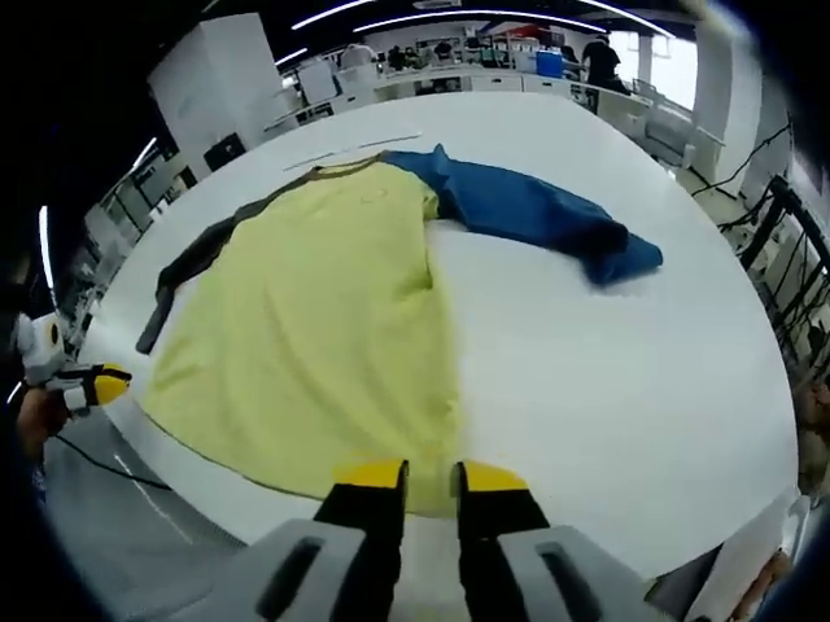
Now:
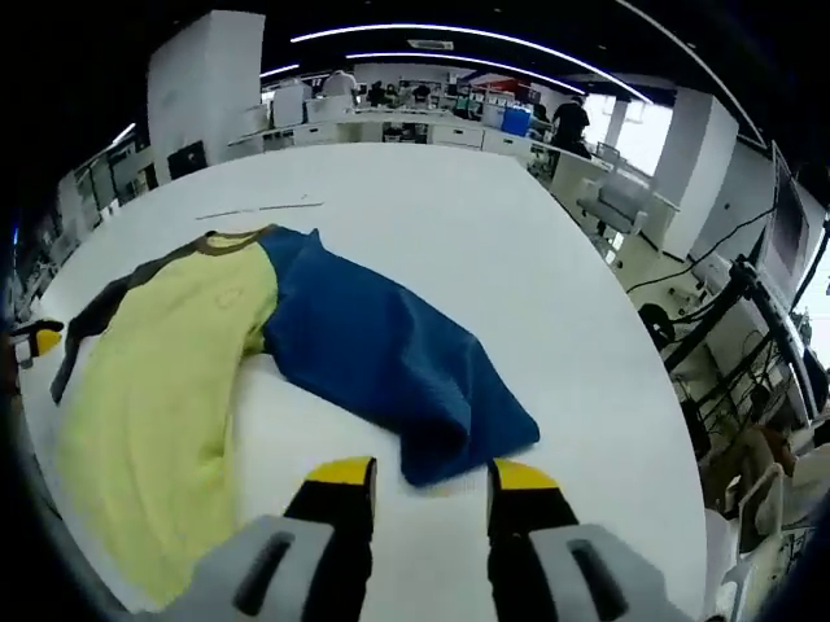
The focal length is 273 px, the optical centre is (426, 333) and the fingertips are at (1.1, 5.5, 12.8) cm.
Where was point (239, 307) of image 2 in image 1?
[394, 195]
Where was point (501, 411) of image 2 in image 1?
[635, 239]
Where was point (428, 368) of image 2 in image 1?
[581, 210]
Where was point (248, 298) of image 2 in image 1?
[399, 189]
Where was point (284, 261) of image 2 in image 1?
[418, 166]
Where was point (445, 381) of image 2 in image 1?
[597, 213]
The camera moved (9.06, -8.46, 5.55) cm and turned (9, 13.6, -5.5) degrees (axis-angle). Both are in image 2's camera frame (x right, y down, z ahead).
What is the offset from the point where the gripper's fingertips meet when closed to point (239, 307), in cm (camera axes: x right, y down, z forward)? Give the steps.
In image 1: (394, 195)
Lens distortion: too large to triangulate
Estimated depth ~ 21.0 cm
Right of the camera ~ -17.5 cm
Down from the camera ~ -2.4 cm
Offset = (right, down, depth) - fingertips = (-17.5, -2.4, 21.0) - (1.1, 5.5, 12.8) = (-18.6, -7.9, 8.2) cm
If I closed now, would that point be between the fingertips? no
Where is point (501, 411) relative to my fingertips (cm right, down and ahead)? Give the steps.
In image 1: (635, 239)
Lens distortion: too large to triangulate
Estimated depth ~ 16.9 cm
Right of the camera ~ 4.9 cm
Down from the camera ~ 5.1 cm
Offset = (right, down, depth) - fingertips = (4.9, 5.1, 16.9) - (1.1, 5.5, 12.8) = (3.8, -0.4, 4.1) cm
If I closed now, would that point be between the fingertips? no
